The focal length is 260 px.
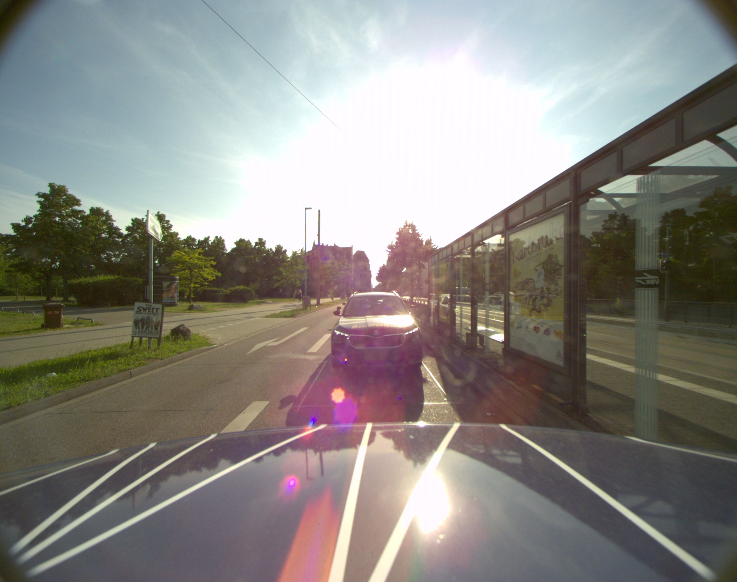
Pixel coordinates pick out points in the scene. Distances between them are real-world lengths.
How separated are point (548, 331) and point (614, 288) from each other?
27.5m

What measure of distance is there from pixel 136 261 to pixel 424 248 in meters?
41.1

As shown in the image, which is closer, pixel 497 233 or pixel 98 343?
pixel 497 233

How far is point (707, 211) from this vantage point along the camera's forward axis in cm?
291

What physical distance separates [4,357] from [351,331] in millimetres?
8380

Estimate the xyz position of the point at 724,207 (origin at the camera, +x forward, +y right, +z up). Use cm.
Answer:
(283, 388, 95)

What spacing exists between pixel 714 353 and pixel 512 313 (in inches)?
336

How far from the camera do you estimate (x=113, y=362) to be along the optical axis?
19.4 ft

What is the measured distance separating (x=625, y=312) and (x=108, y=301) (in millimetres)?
37311

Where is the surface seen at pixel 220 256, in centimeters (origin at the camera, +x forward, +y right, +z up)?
(4764, -2753, 691)

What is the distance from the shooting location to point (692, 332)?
910cm

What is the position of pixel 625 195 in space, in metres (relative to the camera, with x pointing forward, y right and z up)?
(2.16, 2.13, 0.82)

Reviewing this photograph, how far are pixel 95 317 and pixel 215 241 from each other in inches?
1471

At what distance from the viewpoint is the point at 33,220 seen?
95.3 feet

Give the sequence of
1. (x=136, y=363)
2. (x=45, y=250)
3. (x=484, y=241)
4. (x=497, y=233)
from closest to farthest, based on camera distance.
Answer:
(x=497, y=233)
(x=484, y=241)
(x=136, y=363)
(x=45, y=250)

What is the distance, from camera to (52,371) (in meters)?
5.04

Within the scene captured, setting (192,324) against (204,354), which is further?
(192,324)

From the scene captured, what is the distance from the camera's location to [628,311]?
14.0 metres

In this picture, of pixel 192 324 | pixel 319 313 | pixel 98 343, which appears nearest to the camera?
pixel 98 343

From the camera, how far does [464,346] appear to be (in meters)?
6.91

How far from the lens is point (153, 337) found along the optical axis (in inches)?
254

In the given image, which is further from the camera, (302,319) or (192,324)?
(302,319)

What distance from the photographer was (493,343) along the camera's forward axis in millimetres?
5082
